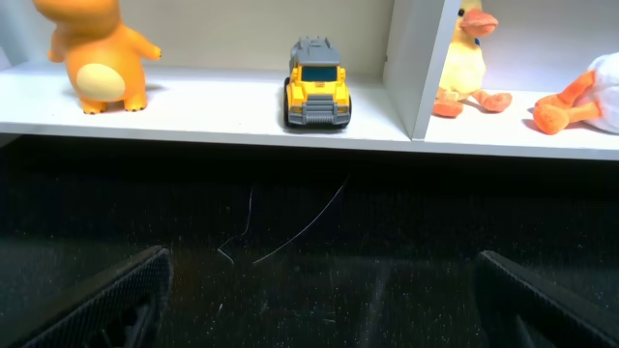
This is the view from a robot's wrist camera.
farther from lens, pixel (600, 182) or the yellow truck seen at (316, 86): pixel (600, 182)
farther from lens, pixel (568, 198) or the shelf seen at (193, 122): pixel (568, 198)
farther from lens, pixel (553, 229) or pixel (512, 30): pixel (512, 30)
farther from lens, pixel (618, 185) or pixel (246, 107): pixel (618, 185)
